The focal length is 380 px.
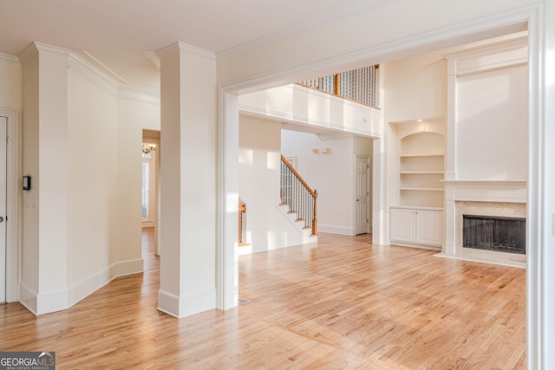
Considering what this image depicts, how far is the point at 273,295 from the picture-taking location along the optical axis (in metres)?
4.43

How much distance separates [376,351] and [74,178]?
342 cm

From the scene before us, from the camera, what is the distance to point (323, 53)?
307 centimetres

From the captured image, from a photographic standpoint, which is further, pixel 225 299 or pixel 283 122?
pixel 283 122

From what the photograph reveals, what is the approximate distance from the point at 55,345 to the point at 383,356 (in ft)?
8.39

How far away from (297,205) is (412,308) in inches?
180

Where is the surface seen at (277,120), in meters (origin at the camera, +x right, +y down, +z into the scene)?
(0.01, -1.13, 6.62)

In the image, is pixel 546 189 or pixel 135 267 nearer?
pixel 546 189

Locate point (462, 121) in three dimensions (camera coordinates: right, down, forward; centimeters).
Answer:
(342, -117, 704)

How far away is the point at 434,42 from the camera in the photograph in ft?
8.14

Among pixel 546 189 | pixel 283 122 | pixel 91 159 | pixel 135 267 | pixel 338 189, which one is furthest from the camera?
pixel 338 189

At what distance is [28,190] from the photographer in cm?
390

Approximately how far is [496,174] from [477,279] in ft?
7.51

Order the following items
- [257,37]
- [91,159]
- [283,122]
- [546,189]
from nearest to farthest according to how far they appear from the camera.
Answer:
[546,189], [257,37], [91,159], [283,122]

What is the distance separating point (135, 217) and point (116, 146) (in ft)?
3.38

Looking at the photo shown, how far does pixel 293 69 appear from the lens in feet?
10.8

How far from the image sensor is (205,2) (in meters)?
2.79

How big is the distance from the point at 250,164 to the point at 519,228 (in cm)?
490

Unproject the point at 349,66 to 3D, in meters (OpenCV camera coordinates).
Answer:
(0.57, -0.93, 2.98)

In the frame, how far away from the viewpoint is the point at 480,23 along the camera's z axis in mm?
2289

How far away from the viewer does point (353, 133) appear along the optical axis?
7879mm

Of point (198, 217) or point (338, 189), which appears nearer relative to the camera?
point (198, 217)

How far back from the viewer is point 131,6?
2.85 metres
